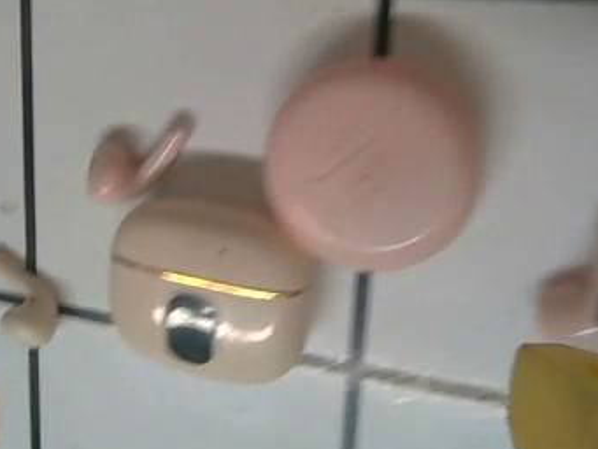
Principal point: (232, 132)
Tell me the x, y and z of the rounded pink disc as seen from the camera, in mm, with x right, y down, z forward. -> (30, 6, 153)
x, y, z in mm of the lid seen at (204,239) relative to the camera (x right, y down, z forward)? -> (-7, 27, 173)
